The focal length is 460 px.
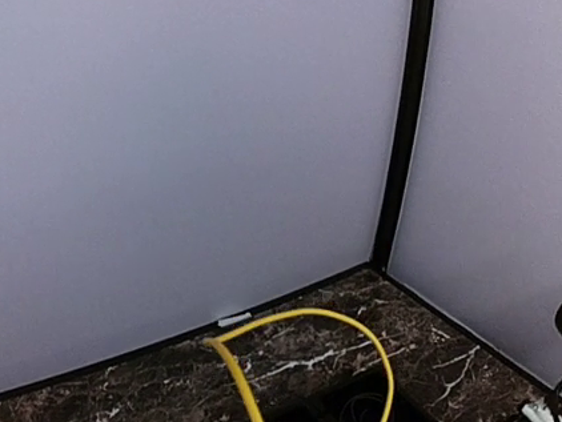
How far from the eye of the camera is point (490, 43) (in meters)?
0.689

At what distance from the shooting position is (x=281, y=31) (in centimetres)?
63.7

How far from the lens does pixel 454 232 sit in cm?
85.0

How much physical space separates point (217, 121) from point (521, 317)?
63.1 cm

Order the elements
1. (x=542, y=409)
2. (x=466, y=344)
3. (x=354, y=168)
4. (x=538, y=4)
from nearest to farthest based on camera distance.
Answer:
(x=542, y=409) < (x=538, y=4) < (x=466, y=344) < (x=354, y=168)

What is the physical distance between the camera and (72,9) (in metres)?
0.456

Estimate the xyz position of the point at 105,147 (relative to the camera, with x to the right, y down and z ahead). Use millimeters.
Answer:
(-224, -82, 554)

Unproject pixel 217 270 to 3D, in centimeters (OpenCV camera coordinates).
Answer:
(-10.5, 10.0, 75.5)

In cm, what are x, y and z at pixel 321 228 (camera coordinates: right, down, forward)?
(7.7, 3.3, 86.8)

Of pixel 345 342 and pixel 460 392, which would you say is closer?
pixel 460 392

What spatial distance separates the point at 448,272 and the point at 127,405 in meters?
0.648

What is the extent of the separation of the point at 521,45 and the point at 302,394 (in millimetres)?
649

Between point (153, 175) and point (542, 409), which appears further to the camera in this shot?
point (153, 175)

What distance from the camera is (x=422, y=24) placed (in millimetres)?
775

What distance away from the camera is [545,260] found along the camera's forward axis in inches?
27.20

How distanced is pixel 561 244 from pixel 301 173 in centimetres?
46.1

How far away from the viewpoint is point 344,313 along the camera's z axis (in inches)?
32.11

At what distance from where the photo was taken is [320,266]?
0.913m

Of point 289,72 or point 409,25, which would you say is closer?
point 289,72

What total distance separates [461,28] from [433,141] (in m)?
0.226

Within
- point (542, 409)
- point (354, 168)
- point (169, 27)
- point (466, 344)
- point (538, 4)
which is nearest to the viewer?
point (542, 409)

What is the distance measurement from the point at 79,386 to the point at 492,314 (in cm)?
73.9

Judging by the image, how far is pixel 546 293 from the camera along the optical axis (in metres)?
0.698
